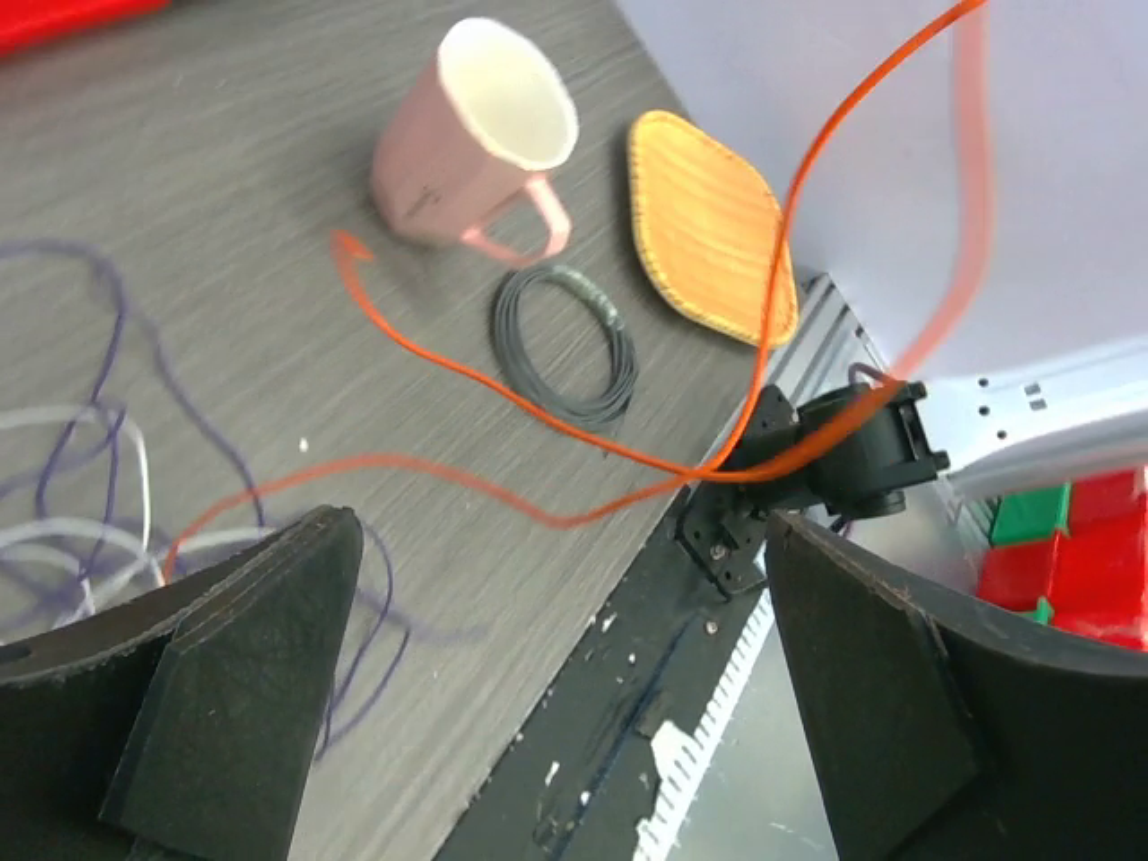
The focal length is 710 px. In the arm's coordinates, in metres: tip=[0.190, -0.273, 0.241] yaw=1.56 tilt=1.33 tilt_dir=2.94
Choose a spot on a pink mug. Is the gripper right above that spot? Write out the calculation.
Pink mug: at (470, 135)
Going straight down, the gripper lands at: (257, 628)
Error right in the image ≈ 0.032 m
Error up in the image ≈ 0.219 m
Image right, in the arm's axes = (cos(yaw), sin(yaw)) = (cos(1.56), sin(1.56)) = (0.011, 1.000)
Image up, in the arm's axes = (-sin(yaw), cos(yaw)) = (-1.000, 0.011)
Move = error right × image right + error up × image up = 0.032 × (0.011, 1.000) + 0.219 × (-1.000, 0.011) = (-0.219, 0.034) m
Target = tip + move = (0.190, -0.273) + (-0.219, 0.034) = (-0.029, -0.239) m
Distance to move = √((-0.219)² + 0.034²) = 0.222 m
Lined up (within 0.02 m)? 0.222 ≥ 0.02, so no
